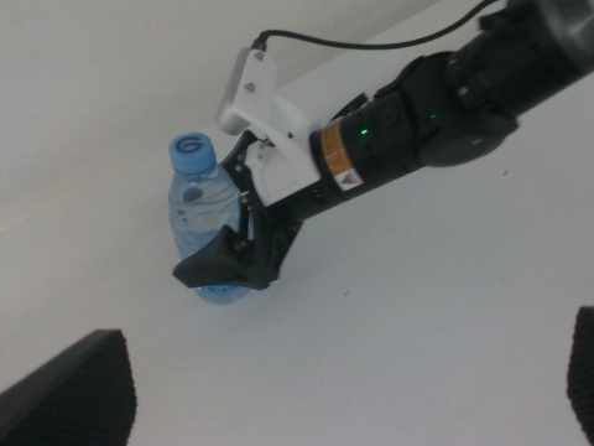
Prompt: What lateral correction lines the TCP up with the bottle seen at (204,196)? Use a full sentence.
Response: Relative to the jaws, the side-to-side position of the bottle seen at (204,196) is 9 cm left.

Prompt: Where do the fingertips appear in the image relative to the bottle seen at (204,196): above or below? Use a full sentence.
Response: In the image, the fingertips are below the bottle seen at (204,196).

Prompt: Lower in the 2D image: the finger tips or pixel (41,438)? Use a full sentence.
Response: In the 2D image, pixel (41,438) appears lower than the finger tips.

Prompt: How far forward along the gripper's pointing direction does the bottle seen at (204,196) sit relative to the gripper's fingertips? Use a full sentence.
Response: Looking down the gripper's axis, the fingertips are behind the bottle seen at (204,196) by 30 cm.

